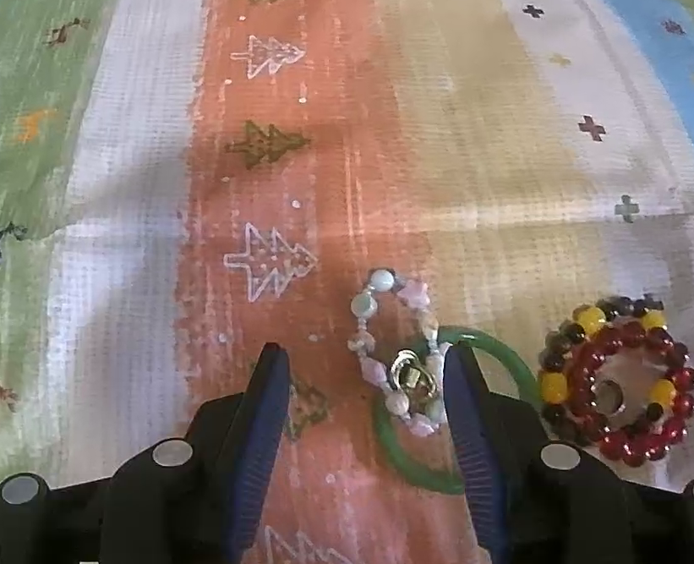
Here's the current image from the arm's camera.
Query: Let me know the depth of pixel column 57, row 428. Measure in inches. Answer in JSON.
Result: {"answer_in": 7.7}
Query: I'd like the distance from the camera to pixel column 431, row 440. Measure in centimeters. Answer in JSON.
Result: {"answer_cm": 21.3}
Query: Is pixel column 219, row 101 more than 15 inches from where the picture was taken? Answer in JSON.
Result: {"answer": false}
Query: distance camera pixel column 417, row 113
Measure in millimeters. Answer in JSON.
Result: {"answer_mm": 278}
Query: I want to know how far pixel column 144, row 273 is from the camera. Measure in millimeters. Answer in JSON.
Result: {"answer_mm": 228}
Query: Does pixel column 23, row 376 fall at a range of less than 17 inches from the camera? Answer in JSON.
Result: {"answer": true}
